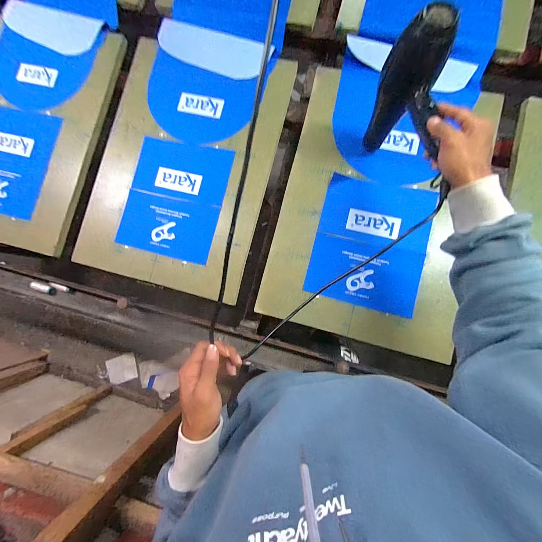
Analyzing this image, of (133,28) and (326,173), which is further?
(133,28)

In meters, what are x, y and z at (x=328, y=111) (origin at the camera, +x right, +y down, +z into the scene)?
(0.140, -0.386, 0.566)

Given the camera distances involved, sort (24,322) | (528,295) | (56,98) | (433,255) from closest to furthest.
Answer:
1. (528,295)
2. (433,255)
3. (56,98)
4. (24,322)

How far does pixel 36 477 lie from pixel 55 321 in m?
0.98

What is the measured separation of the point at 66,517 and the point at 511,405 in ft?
3.27

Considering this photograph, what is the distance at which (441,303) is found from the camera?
0.52 m

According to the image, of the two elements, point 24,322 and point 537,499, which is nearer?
point 537,499

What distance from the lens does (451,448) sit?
185mm

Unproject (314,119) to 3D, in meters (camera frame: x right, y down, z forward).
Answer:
(0.105, -0.368, 0.569)

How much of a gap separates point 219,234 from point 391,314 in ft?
1.47

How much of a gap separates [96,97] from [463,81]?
919 millimetres

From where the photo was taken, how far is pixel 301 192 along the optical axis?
573 millimetres

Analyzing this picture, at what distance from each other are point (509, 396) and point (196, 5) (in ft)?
3.40

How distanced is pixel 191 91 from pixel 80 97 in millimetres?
299

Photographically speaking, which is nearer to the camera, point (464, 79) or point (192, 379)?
point (192, 379)

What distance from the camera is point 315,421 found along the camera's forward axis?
28.3 cm

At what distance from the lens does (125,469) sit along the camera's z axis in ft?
2.53

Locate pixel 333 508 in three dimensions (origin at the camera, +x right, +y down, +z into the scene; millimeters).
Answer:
(48, 182, 179)

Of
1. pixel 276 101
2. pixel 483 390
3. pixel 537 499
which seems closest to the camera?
pixel 537 499

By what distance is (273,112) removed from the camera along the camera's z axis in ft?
1.93

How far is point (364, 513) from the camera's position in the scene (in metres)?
0.17

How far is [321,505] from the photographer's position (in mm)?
183

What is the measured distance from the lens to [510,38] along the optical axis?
0.55 m
